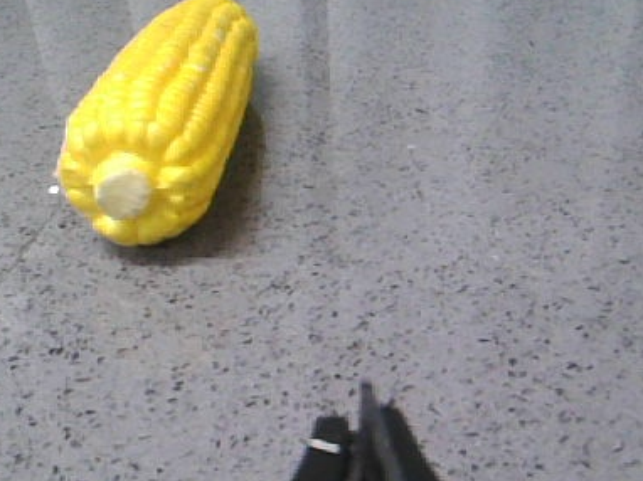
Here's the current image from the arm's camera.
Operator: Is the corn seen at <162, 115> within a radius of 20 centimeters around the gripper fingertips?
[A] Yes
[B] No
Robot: A
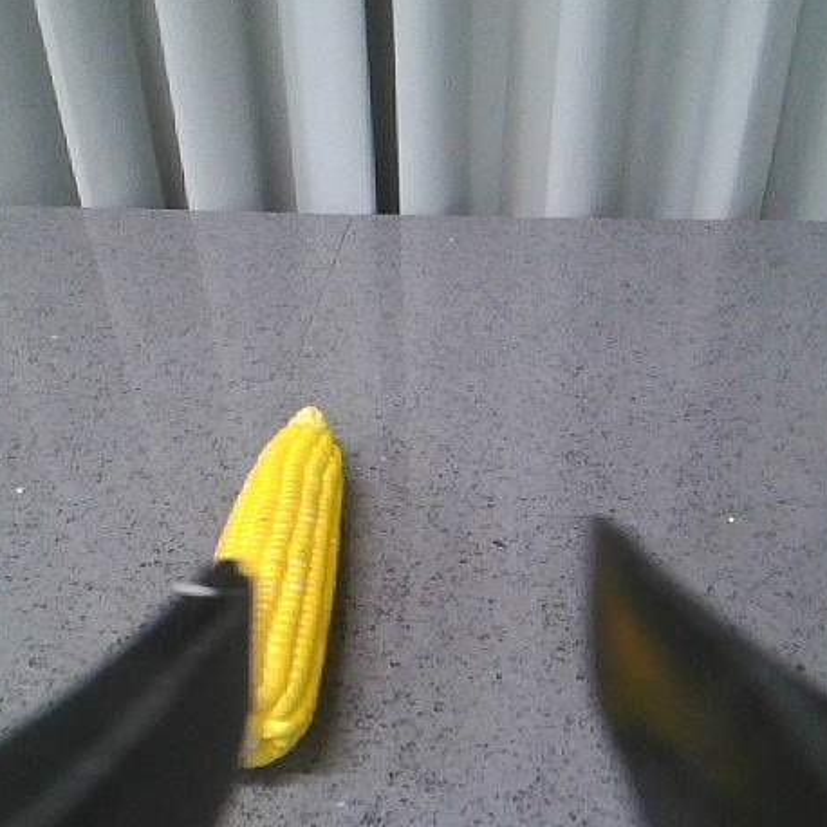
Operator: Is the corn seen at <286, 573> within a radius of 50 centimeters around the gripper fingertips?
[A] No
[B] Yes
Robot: B
